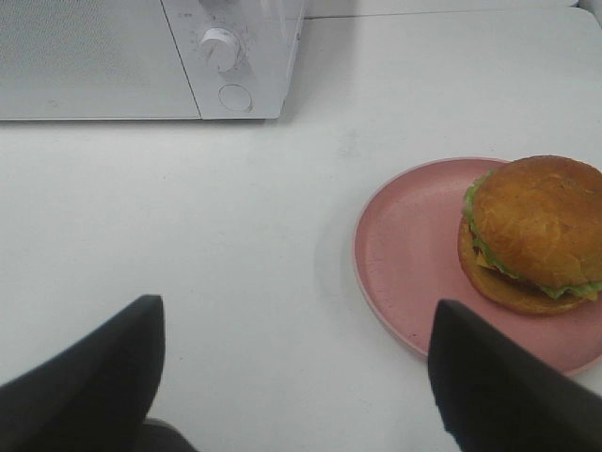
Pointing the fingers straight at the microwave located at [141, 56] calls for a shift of 6 inches to the left and 2 inches up.
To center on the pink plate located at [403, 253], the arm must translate right.
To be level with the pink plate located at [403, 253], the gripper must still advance 10 inches.
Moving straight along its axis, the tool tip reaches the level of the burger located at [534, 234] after 7 inches.
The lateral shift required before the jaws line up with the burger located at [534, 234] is 6 inches to the right.
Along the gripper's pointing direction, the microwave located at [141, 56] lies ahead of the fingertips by 16 inches.
